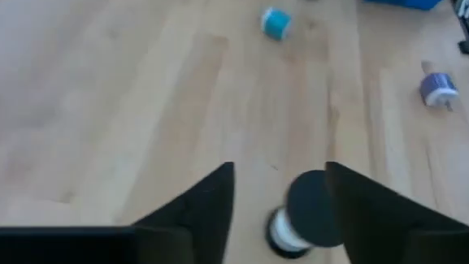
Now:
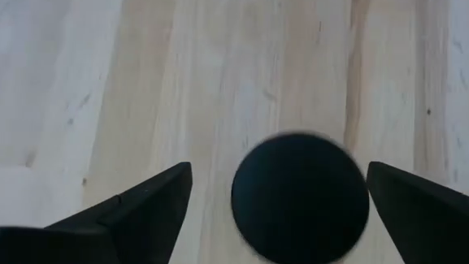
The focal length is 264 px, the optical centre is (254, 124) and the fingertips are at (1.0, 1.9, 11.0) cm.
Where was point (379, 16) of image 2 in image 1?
[345, 123]
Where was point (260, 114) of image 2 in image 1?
[270, 180]
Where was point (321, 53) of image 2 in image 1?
[310, 141]
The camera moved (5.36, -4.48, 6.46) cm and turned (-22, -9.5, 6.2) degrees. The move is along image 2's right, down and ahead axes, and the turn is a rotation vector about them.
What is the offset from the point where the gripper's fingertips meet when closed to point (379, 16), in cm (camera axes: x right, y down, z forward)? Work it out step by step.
Same point in image 1: (345, 123)
Lens distortion: small
Corrected for the turn = (345, 123) rotated by (22, 9.5, -6.2) degrees = (402, -3)
Shift in x = 402 − 379 = 23 px
Pixels from centre = 402 − 254 = 148 px
Depth = (focal length × move right − pixels from centre × move ahead) ÷ shift = (264 × 5.36 − 148 × 6.46) ÷ 23 = (1415.04 − 956.08) ÷ 23 = 458.96 ÷ 23 = 20.0 cm
Right of the camera ≈ 9.6 cm
Down from the camera ≈ -8.3 cm
Offset = (right, down, depth) − fingertips = (9.6, -8.3, 20.0) − (1.0, 1.9, 11.0) = (8.6, -10.2, 9.0) cm
Between the fingers? no
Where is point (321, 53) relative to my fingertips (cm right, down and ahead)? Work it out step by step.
Same point in image 1: (310, 141)
Lens distortion: small
Corrected for the turn = (310, 141) rotated by (22, 9.5, -6.2) degrees = (359, 25)
Shift in x = 359 − 321 = 38 px
Pixels from centre = 359 − 254 = 105 px
Depth = (focal length × move right − pixels from centre × move ahead) ÷ shift = (264 × 5.36 − 105 × 6.46) ÷ 38 = (1415.04 − 678.3) ÷ 38 = 736.74 ÷ 38 = 19.4 cm
Right of the camera = (x − centre x) × depth ÷ focal length = (321 − 254) × 19.4 ÷ 264 = 4.9 cm
Down from the camera = (y − centre y) × depth ÷ focal length = (53 − 124) × 19.4 ÷ 264 = -5.2 cm
Offset = (right, down, depth) − fingertips = (4.9, -5.2, 19.4) − (1.0, 1.9, 11.0) = (3.9, -7.1, 8.4) cm
Between the fingers? no
